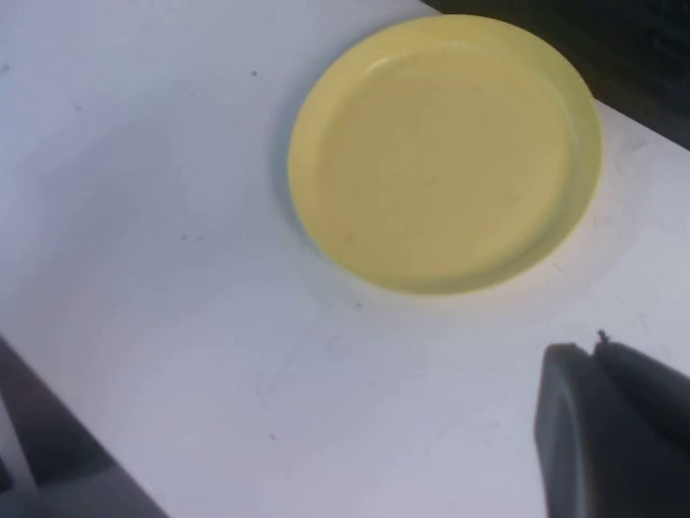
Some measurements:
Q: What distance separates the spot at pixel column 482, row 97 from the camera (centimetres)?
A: 42.4 cm
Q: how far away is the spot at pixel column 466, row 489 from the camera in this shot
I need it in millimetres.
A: 354 mm
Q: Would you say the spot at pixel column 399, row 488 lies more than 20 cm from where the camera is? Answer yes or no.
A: yes
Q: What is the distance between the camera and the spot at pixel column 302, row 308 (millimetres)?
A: 402 mm
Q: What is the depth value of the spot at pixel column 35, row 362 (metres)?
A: 0.421 m
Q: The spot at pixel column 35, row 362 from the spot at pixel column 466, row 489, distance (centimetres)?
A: 27.8 cm
